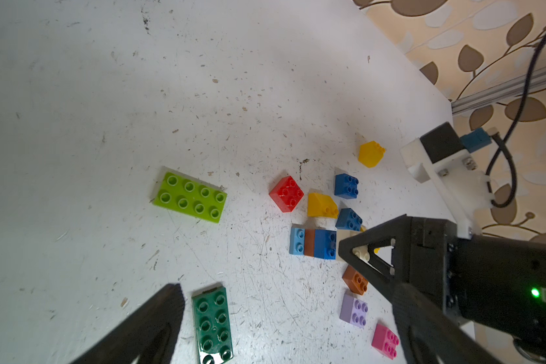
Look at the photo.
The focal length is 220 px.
How long is the lime plate located at (x=190, y=197) in reality? Tell me briefly.
=> The real-world length of the lime plate located at (x=190, y=197) comes to approximately 6.3cm.
